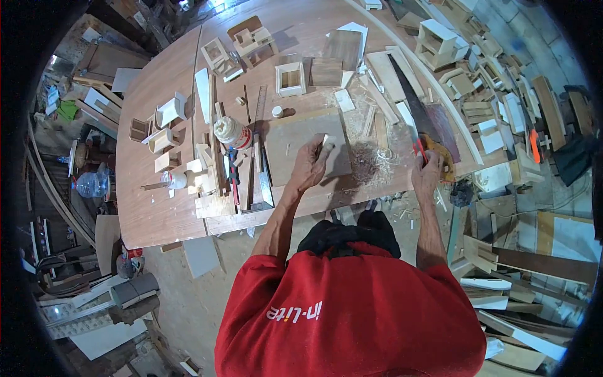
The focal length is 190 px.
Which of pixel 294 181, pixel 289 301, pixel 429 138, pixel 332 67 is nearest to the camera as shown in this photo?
pixel 289 301

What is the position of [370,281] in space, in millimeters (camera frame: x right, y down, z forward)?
(88, 130, 262)

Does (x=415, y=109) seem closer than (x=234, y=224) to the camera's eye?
Yes

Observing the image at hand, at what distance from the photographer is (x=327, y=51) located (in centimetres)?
55.7

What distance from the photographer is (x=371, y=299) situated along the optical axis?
0.219 metres

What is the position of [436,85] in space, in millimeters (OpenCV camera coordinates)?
(449, -396, 507)

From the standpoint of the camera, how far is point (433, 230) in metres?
0.389

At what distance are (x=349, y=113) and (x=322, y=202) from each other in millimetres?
290

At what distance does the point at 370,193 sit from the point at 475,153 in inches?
17.19

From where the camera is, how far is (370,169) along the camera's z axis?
1.815 feet

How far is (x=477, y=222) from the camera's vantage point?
1.211 meters

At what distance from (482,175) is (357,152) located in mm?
500

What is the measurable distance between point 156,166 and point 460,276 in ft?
7.039

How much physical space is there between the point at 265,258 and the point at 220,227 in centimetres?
32.6

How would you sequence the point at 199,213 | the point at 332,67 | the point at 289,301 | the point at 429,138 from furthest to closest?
the point at 199,213, the point at 332,67, the point at 429,138, the point at 289,301

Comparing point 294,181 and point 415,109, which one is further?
point 415,109

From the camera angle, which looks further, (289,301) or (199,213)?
(199,213)

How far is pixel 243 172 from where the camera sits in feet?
1.962

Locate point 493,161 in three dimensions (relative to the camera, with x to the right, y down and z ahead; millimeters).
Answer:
(688, -126, 479)

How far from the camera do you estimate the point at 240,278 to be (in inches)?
13.13

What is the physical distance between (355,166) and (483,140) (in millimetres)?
475

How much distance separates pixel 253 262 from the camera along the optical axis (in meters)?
0.367

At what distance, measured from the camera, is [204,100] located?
2.049ft
